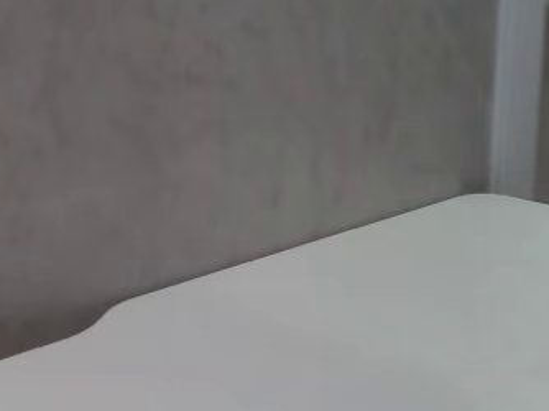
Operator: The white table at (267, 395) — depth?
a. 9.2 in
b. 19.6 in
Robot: b
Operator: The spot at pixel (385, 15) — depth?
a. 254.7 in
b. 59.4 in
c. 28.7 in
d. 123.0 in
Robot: c
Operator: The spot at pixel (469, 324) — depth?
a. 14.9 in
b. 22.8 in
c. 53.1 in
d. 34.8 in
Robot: b
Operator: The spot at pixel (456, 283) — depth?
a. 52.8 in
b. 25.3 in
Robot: b
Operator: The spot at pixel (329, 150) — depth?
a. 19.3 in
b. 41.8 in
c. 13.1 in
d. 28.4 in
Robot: d
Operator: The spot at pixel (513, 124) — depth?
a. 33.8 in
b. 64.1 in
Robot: a
